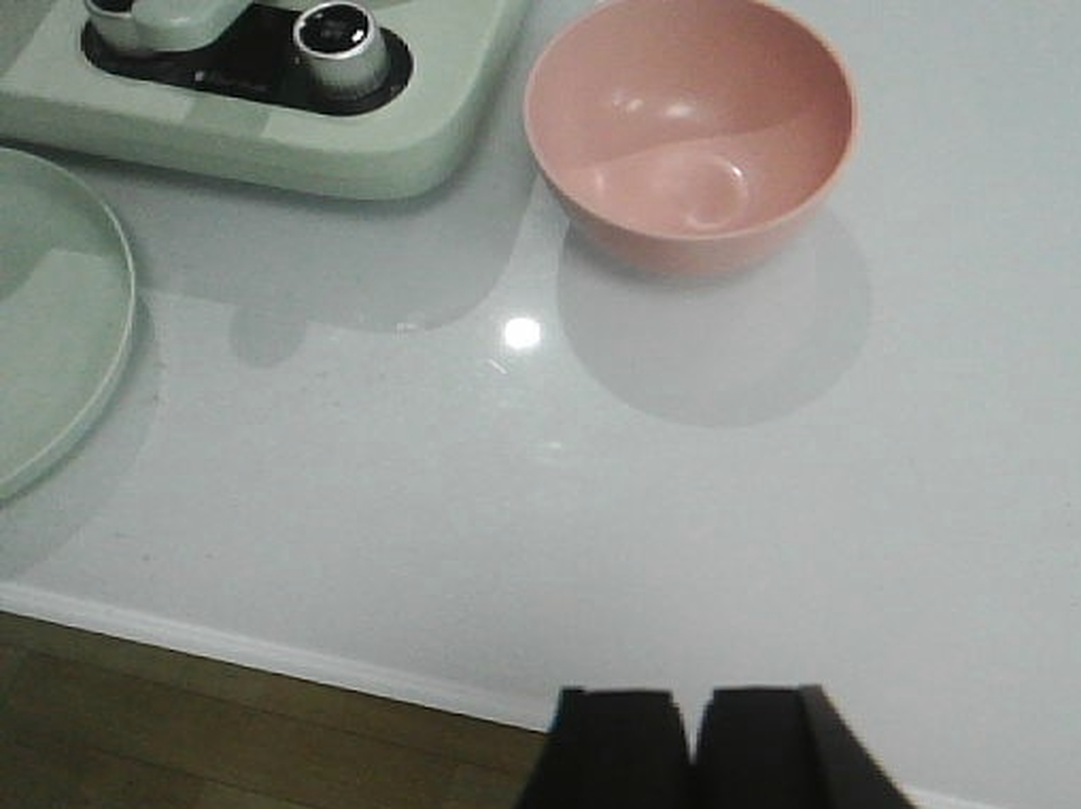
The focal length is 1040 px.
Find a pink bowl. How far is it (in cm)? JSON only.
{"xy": [691, 122], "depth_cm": 46.3}
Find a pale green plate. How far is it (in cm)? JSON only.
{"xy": [69, 281], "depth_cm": 43.5}
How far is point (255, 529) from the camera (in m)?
0.399
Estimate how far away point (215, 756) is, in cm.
110.3
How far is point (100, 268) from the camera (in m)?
0.438
